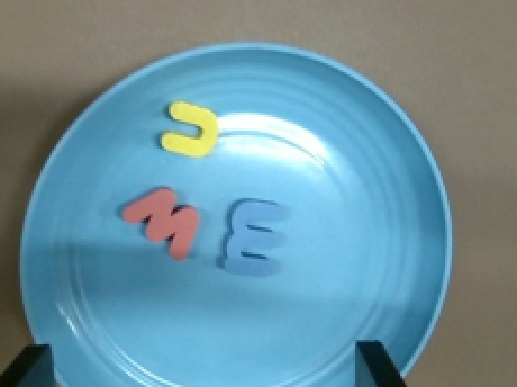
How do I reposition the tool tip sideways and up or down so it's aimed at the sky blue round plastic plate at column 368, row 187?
76 millimeters right and 37 millimeters up should do it.
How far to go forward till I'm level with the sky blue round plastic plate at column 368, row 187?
93 millimeters ahead.
